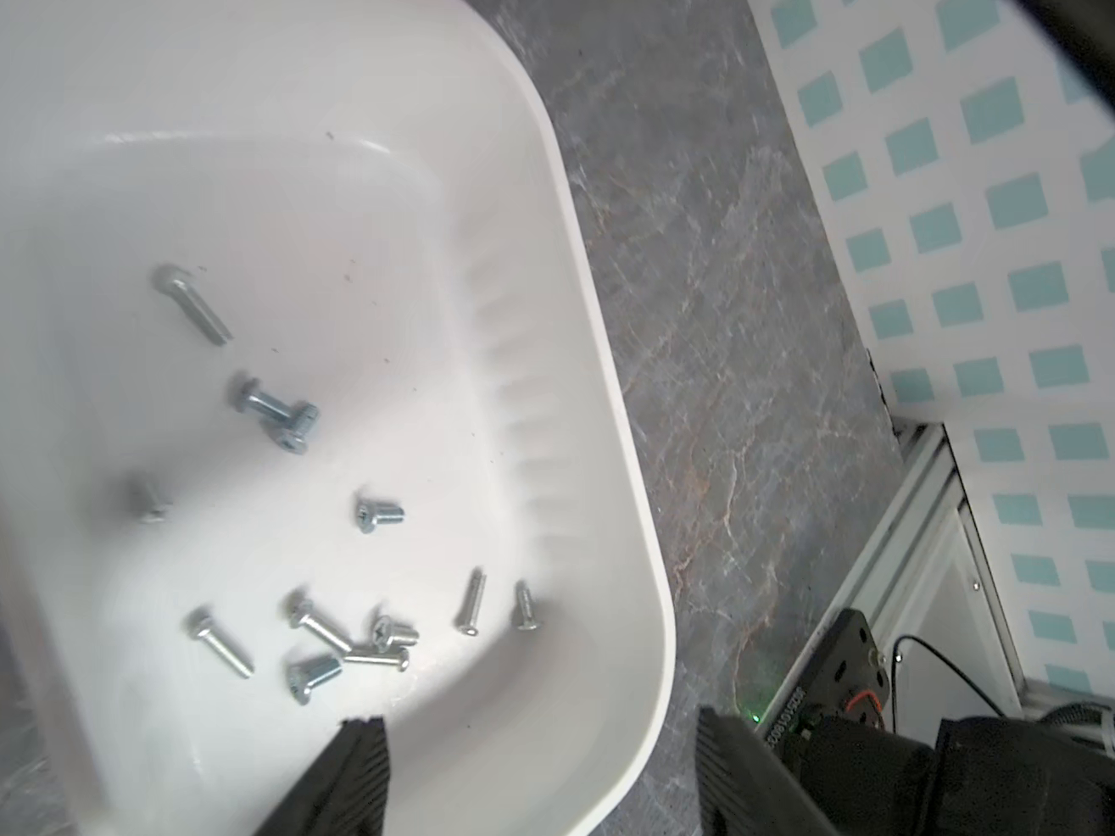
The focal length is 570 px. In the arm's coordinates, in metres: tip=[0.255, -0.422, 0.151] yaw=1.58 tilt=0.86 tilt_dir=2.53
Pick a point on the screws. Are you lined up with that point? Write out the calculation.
Screws: pixel (318, 627)
Going straight down, the gripper lands at: (338, 654)
Gap right in the image ≈ -0.007 m
Gap up in the image ≈ 0.009 m
Image right, in the arm's axes = (cos(yaw), sin(yaw)) = (cos(1.58), sin(1.58)) = (-0.009, 1.000)
Image up, in the arm's axes = (-sin(yaw), cos(yaw)) = (-1.000, -0.009)
Move = gap right * image right + gap up * image up = -0.007 * (-0.009, 1.000) + 0.009 * (-1.000, -0.009) = (-0.009, -0.007) m
Target = tip + move = (0.255, -0.422) + (-0.009, -0.007) = (0.246, -0.429) m
Length of the move = sqrt((-0.009)^2 + (-0.007)^2) = 0.011 m
Lined up (within 0.02 m)? 0.011 < 0.02, so yes
